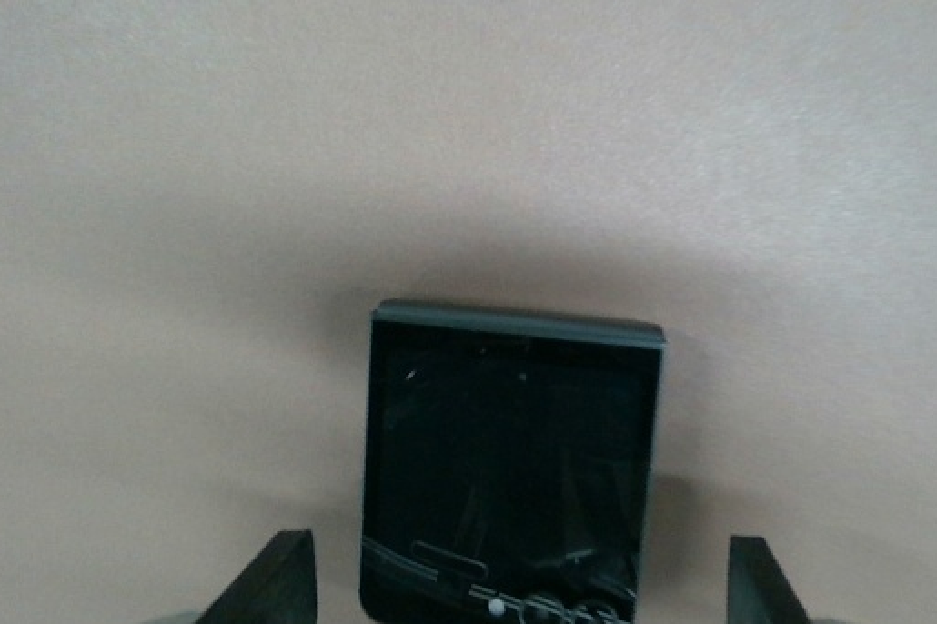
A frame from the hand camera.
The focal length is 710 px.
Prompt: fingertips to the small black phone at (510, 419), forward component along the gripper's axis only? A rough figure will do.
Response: about 1 cm

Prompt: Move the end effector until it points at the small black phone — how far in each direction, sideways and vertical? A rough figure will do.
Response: left 0 cm / up 3 cm

